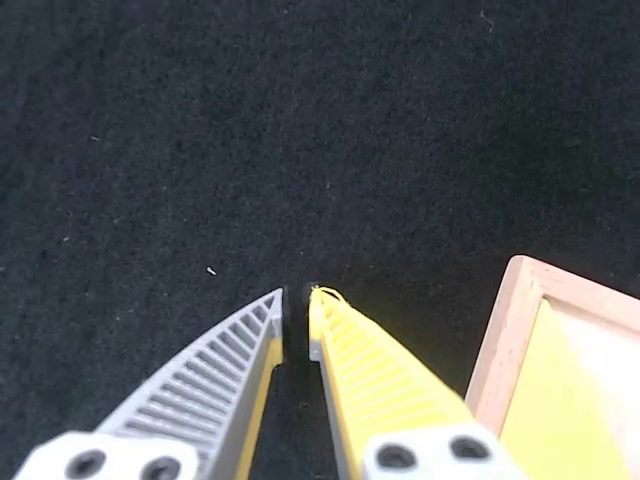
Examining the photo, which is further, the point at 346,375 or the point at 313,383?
the point at 313,383

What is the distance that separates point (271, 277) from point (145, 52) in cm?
8.3

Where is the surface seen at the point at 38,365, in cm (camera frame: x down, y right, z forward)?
(3.9, -8.1, 13.7)

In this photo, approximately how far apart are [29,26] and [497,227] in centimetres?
16.5

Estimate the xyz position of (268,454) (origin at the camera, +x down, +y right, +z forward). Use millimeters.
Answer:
(68, -13, 140)

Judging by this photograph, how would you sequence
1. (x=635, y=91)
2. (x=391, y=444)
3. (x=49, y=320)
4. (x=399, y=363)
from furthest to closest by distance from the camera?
(x=635, y=91) → (x=49, y=320) → (x=399, y=363) → (x=391, y=444)

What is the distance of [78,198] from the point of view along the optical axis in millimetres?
142

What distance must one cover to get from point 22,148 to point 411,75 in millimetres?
127

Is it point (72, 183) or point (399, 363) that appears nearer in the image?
point (399, 363)

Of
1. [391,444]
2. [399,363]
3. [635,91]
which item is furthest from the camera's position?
[635,91]

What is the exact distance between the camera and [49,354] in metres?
0.137

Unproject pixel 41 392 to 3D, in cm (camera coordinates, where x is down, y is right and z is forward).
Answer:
(4.7, -8.0, 13.6)

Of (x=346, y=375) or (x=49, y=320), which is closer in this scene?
(x=346, y=375)

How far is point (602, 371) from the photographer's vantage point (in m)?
0.144

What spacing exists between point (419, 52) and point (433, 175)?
0.140 feet

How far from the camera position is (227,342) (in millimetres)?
109

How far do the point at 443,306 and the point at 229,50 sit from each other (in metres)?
0.109

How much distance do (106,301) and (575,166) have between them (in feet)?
0.526

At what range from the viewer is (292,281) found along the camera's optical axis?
0.145 meters

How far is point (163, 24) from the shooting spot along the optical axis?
14.8 cm

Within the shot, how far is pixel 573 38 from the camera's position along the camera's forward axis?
0.161 m

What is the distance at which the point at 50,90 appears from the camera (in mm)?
143

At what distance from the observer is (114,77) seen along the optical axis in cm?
14.5
